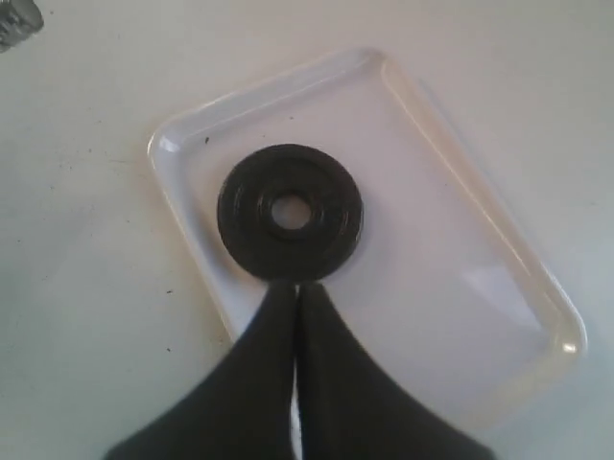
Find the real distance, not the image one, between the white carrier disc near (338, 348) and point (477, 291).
No white carrier disc in this image.

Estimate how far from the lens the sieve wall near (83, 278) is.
Not in view.

Say how far the tray near (480, 288) is from point (402, 101).
Approximately 5.4 in.

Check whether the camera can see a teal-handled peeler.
No.

